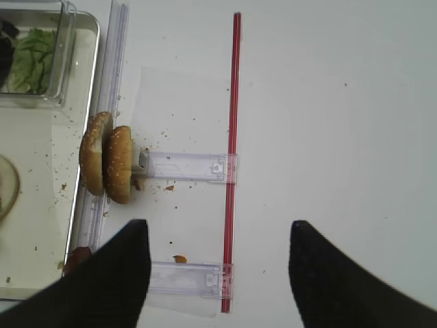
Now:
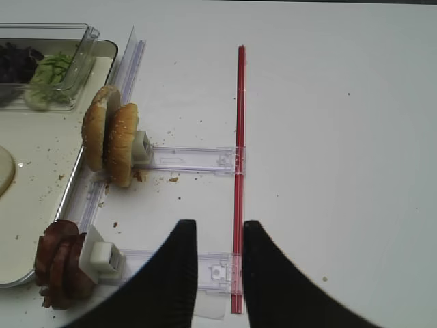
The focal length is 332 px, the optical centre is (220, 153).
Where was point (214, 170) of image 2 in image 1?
[207, 179]
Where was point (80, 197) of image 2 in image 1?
[85, 206]
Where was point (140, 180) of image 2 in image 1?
[138, 188]
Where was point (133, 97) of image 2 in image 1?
[122, 87]
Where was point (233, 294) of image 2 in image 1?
[223, 298]
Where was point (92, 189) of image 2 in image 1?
[95, 198]
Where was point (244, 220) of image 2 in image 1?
[234, 230]
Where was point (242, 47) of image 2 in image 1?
[238, 15]
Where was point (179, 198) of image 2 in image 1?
[175, 207]
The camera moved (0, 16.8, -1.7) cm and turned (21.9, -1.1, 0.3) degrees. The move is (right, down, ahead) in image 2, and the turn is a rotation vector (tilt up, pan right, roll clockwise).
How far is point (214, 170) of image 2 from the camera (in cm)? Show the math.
Match in image 1: (207, 179)
Lens distortion: small
Without the rotation = (207, 179) rotated by (-21.9, 1.1, -0.3) degrees = (213, 318)
Parallax in y = 318 − 170 = 148 px
Pixels from centre = 318 − 153 = 165 px
Depth = (focal length × move down − pixels from centre × move ahead) / parallax = (332 × 16.8 − 165 × (-1.7)) / 148 = (5577.6 − (-280.5)) / 148 = 5858.1 / 148 = 39.6 cm
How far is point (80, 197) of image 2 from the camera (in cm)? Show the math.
Match in image 1: (85, 206)
Lens distortion: small
Without the rotation = (85, 206) rotated by (-21.9, 1.1, -0.3) degrees = (73, 352)
Parallax in y = 352 − 197 = 155 px
Pixels from centre = 352 − 153 = 199 px
Depth = (focal length × move down − pixels from centre × move ahead) / parallax = (332 × 16.8 − 199 × (-1.7)) / 155 = (5577.6 − (-338.3)) / 155 = 5915.9 / 155 = 38.2 cm
